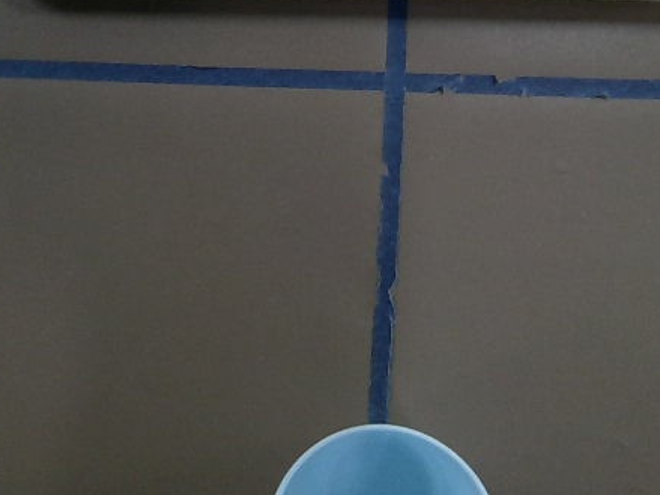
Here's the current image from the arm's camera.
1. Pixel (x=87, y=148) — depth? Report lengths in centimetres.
It's roughly 34.2 centimetres from the lens.
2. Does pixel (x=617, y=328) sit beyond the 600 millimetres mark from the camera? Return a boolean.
False
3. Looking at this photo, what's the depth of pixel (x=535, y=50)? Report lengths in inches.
13.3 inches.
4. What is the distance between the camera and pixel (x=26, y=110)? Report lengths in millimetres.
Somewhere near 347 millimetres.
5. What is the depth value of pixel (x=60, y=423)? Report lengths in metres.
0.324 metres, roughly.
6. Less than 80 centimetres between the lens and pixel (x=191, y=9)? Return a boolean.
True
